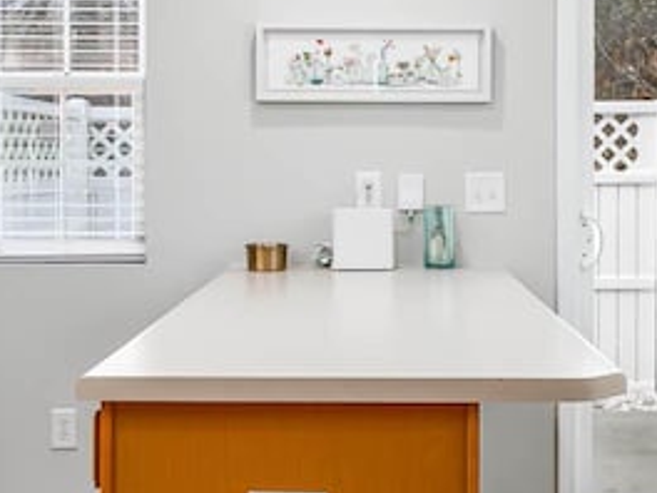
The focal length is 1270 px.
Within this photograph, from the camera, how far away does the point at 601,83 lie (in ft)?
13.8

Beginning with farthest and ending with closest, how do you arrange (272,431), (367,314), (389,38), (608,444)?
1. (608,444)
2. (389,38)
3. (367,314)
4. (272,431)

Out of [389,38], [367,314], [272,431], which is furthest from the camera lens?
[389,38]

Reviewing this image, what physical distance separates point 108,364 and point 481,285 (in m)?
1.71

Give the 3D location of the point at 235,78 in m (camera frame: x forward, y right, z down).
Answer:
(4.06, -0.30, -0.54)

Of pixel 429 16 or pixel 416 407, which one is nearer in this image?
pixel 416 407

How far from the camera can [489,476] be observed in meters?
4.10

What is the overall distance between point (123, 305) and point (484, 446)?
125 cm

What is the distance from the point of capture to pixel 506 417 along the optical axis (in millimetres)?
4077

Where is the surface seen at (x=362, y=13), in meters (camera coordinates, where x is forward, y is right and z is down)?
(4.04, 0.11, -0.74)

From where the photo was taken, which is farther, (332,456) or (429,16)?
(429,16)

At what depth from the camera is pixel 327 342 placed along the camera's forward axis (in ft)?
7.07

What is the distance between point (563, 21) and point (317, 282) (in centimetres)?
126

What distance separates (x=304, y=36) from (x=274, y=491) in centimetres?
239

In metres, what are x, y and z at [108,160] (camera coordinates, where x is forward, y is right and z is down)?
(4.10, -0.71, -0.28)

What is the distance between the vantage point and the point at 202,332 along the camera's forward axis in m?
2.29

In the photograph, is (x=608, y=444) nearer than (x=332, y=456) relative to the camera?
No

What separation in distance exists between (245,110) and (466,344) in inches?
81.2

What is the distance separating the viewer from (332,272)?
383 centimetres

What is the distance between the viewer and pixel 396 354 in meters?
2.02

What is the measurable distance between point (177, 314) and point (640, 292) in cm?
221

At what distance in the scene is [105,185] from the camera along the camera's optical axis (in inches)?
162

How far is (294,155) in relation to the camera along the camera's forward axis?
4061mm
